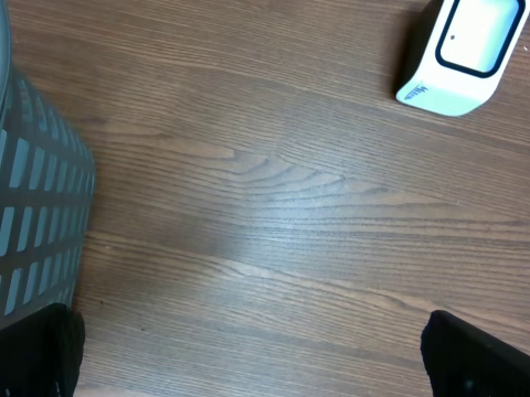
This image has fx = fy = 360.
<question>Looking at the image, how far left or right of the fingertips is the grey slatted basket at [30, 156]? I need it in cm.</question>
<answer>12.3 cm left</answer>
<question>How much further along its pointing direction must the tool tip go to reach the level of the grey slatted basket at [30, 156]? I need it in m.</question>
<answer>roughly 0.120 m</answer>
